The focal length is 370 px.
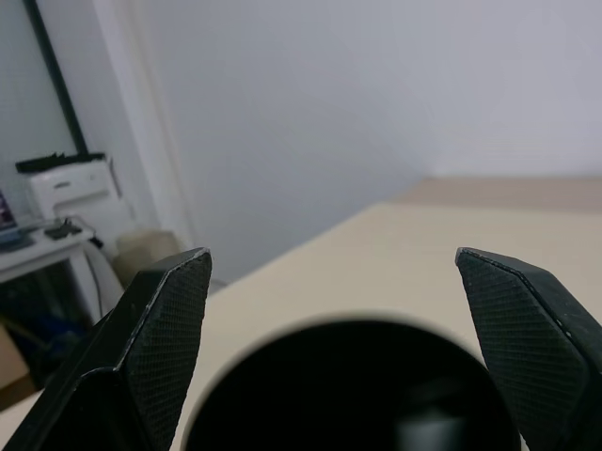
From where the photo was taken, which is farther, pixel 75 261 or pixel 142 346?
pixel 75 261

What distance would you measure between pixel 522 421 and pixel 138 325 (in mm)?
75

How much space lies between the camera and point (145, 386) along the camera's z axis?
6.2cm

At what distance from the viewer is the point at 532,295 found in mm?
70

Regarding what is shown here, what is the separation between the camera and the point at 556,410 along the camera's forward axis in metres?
0.064

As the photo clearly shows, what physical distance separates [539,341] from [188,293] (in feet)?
0.234

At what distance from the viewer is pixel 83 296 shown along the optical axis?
3.368ft

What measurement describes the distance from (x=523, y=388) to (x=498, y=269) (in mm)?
25

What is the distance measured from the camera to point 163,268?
80 millimetres

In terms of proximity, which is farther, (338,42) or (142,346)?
(338,42)

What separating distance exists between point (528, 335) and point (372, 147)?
81.4cm

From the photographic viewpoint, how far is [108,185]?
1412 mm

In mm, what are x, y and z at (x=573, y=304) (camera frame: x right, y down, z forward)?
(52, 15, 70)

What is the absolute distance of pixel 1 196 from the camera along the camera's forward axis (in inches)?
43.21

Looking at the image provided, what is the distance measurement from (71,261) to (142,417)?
1.103 m

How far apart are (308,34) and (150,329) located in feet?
2.940

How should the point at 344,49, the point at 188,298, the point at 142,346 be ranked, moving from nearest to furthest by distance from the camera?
1. the point at 142,346
2. the point at 188,298
3. the point at 344,49

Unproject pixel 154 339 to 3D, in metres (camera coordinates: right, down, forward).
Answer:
(-0.026, 0.020, 0.066)

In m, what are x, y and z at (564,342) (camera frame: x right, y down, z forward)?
(0.044, 0.020, 0.062)

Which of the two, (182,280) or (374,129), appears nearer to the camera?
(182,280)

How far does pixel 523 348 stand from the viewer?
72 millimetres

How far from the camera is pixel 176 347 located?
0.246ft

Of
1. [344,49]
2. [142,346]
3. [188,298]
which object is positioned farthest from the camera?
[344,49]
